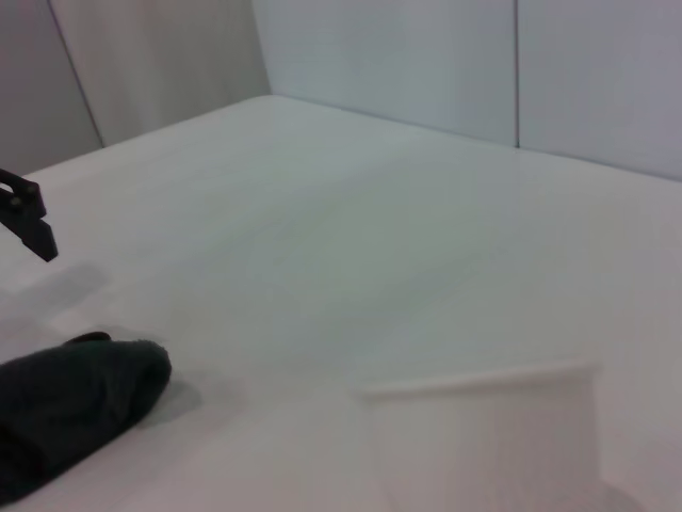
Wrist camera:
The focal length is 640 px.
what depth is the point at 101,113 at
Around 185.3 centimeters

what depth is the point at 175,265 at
Around 45.8 centimeters

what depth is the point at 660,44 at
Around 40.6 centimeters

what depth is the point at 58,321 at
Around 41.4 centimeters

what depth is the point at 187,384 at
Around 33.8 centimeters

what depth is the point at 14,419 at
Around 30.6 centimeters

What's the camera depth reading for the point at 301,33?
Around 70.7 centimeters

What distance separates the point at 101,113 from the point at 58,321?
Around 159.3 centimeters

